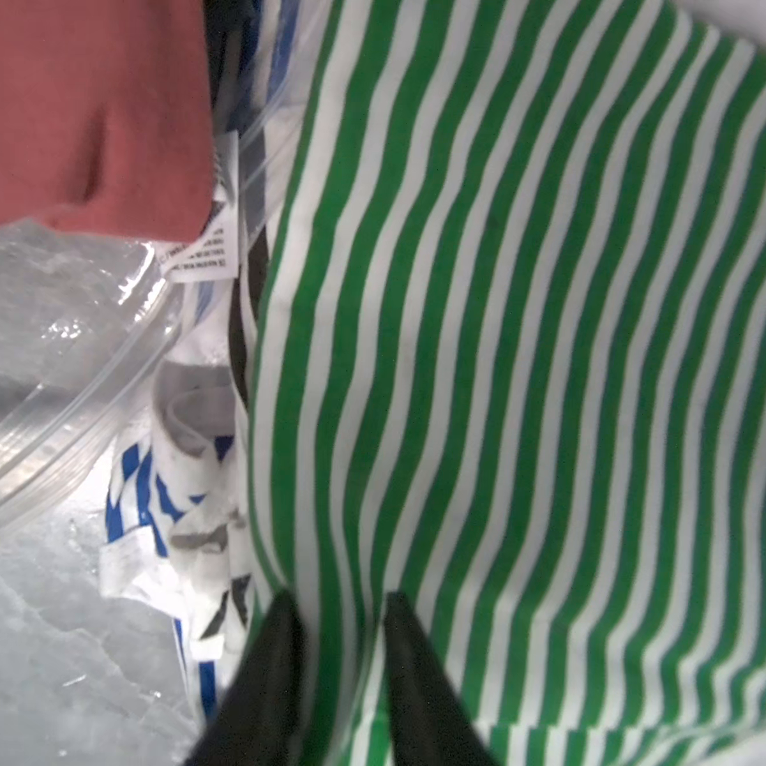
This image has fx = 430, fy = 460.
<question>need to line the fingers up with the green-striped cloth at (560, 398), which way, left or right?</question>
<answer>Right.</answer>
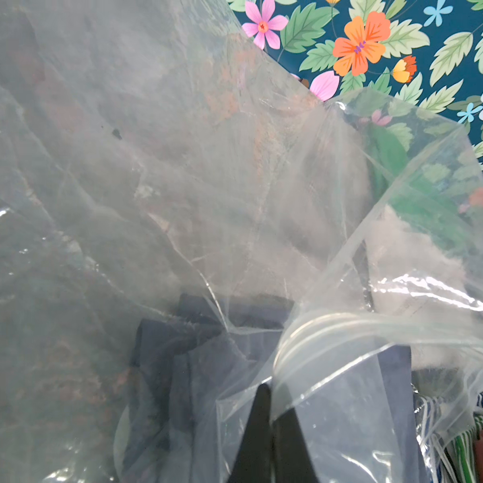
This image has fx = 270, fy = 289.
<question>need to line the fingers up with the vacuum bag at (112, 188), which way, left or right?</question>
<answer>Left.</answer>
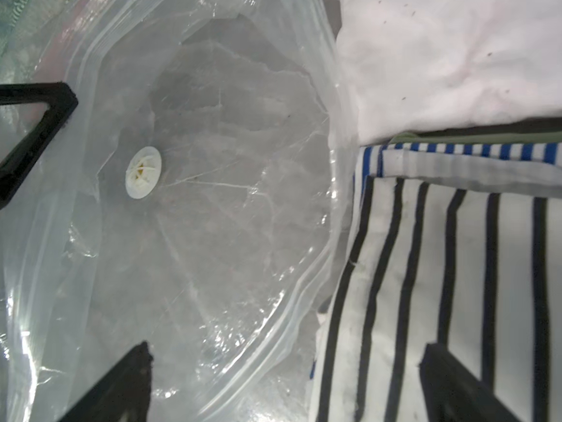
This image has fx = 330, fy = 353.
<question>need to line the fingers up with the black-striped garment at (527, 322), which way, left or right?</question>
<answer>Right.</answer>
